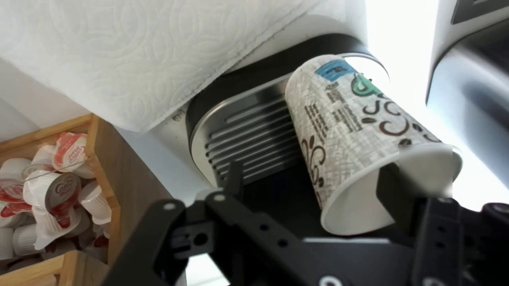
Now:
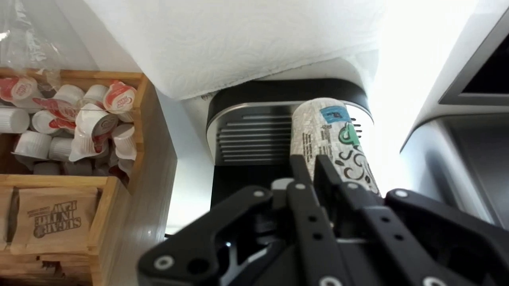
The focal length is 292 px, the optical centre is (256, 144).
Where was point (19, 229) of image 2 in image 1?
out of view
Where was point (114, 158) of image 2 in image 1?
[97, 227]
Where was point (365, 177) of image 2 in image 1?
[412, 125]
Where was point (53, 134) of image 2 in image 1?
[12, 224]
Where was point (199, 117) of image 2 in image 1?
[180, 145]
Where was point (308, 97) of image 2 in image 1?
[296, 66]
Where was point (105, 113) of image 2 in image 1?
[56, 175]
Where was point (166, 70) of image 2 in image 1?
[114, 97]
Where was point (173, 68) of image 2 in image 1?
[121, 91]
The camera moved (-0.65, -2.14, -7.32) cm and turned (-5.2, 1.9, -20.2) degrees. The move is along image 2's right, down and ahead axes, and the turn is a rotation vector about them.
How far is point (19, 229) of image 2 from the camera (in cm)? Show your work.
In image 1: out of view, so can't triangulate
Estimated depth ~ 23.4 cm
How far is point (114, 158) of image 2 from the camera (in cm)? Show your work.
In image 1: (97, 227)
Lens distortion: small
Corrected for the turn = (97, 227) rotated by (5.2, -1.9, 20.2) degrees = (72, 139)
Shift in x = 72 - 114 = -42 px
Pixels from centre = 72 - 256 = -184 px
Depth = (focal length * move right - pixels from centre * move ahead) / shift = (292 * (-0.65) - (-184) * (-7.32)) / (-42) = (-189.8 - 1346.88) / (-42) = -1536.68 / (-42) = 36.6 cm
